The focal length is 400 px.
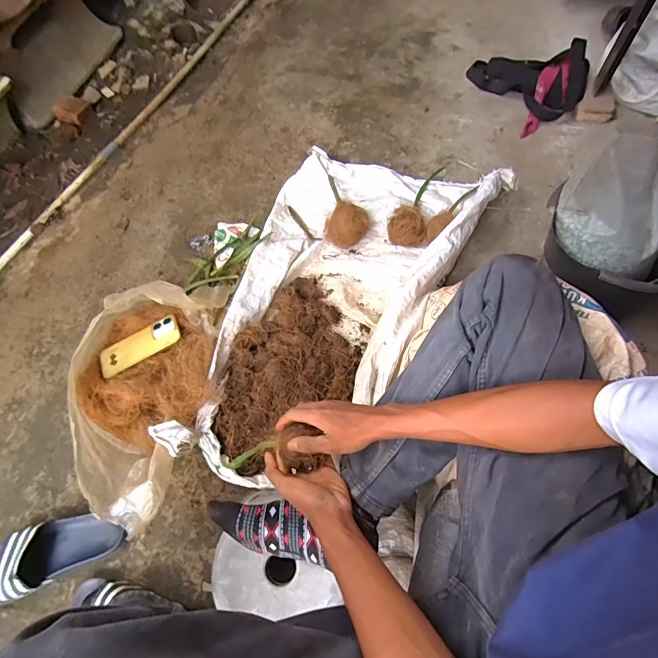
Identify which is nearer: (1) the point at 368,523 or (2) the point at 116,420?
(1) the point at 368,523

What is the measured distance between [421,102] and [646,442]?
1135mm

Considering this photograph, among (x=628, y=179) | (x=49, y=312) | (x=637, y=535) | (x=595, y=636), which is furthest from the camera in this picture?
(x=49, y=312)

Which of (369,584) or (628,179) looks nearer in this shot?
(369,584)

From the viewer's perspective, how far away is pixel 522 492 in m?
0.43

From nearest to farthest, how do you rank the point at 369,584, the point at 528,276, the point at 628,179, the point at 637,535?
the point at 637,535, the point at 369,584, the point at 528,276, the point at 628,179

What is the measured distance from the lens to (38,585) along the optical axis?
25.27 inches

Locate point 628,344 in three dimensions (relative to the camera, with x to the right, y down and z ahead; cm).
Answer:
(43.0, 2.2, 57.2)

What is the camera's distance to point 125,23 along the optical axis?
1.32 m

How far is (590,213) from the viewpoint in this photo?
2.284 feet

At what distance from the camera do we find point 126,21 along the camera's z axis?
1322 mm

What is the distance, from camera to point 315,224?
1.01m

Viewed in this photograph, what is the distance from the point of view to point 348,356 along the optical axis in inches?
31.00

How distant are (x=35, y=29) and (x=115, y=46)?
246mm

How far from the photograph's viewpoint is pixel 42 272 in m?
1.00

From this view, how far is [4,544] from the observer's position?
69.6cm

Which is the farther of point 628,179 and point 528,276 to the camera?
point 628,179

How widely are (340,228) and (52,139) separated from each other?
943 mm

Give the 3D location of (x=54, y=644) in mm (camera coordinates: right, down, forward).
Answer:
(-167, 192, 243)

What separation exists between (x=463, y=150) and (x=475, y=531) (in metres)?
0.98

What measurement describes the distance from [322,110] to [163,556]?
1.20 metres

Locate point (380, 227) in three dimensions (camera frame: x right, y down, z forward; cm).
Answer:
(12.9, -25.2, 98.8)

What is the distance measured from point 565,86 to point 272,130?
811 mm
